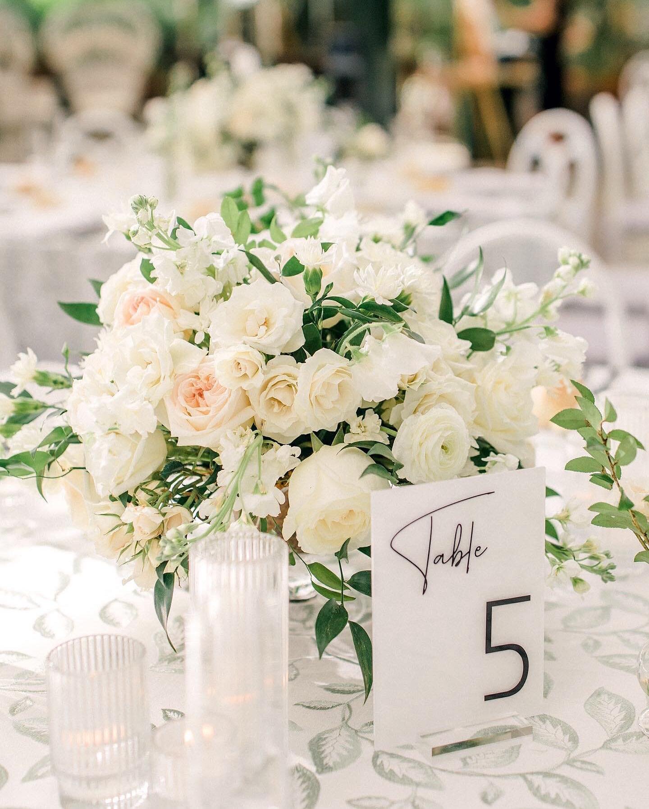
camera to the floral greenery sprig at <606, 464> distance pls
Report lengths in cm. 115
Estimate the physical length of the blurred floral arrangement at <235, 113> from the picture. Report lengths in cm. 36
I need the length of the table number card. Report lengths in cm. 21
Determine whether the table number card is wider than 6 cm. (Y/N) Y
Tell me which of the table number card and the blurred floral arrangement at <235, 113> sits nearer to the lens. table number card
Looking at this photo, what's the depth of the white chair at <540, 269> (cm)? 248
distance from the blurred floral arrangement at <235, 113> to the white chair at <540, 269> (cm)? 78
